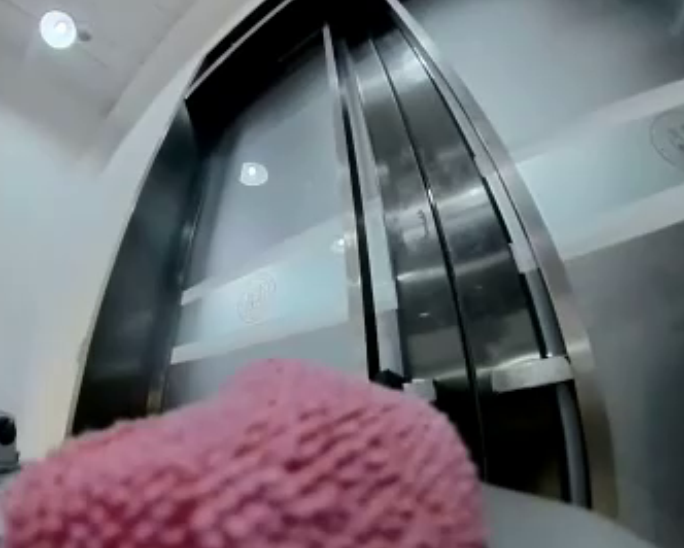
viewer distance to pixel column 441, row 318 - 44 centimeters
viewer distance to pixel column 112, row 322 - 77 centimeters
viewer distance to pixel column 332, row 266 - 62 centimeters
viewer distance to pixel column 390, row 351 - 47 centimeters
